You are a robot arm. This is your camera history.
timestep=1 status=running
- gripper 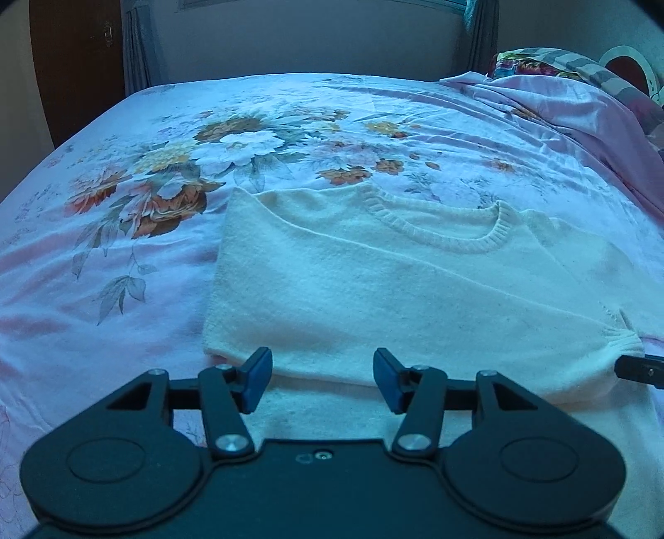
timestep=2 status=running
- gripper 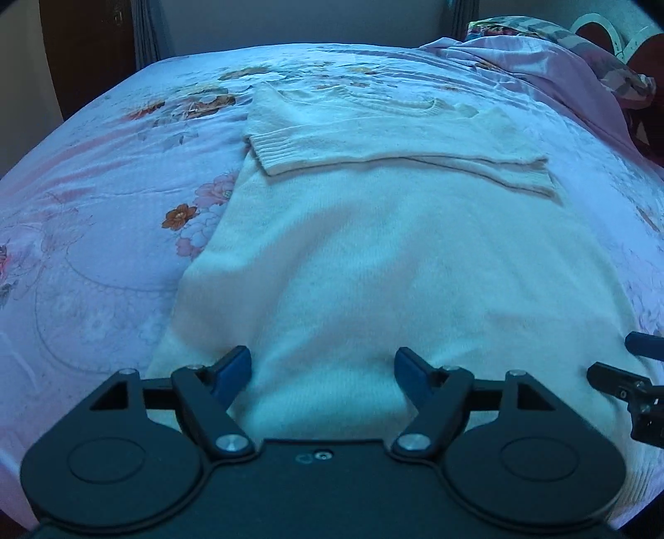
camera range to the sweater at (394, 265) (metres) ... 0.196
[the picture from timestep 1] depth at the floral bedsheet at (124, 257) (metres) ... 0.257
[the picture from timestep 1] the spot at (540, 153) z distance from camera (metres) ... 0.495
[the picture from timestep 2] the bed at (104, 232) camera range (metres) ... 0.229
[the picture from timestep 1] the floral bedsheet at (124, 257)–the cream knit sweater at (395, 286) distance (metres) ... 0.252
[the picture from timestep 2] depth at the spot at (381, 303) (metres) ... 0.177
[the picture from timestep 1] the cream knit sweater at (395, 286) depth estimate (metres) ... 0.224
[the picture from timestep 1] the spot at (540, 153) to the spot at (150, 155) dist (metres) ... 0.745
